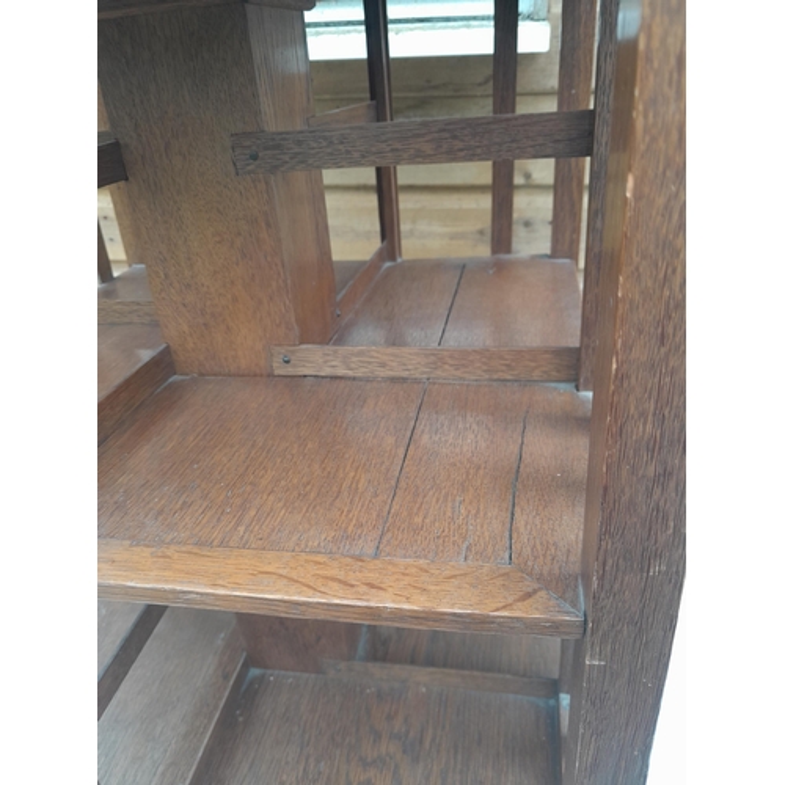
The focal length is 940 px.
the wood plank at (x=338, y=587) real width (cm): 3.7
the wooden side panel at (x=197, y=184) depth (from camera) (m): 0.717
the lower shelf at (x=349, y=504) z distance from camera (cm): 62.2
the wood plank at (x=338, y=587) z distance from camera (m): 0.562
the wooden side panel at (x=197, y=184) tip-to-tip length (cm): 28.0
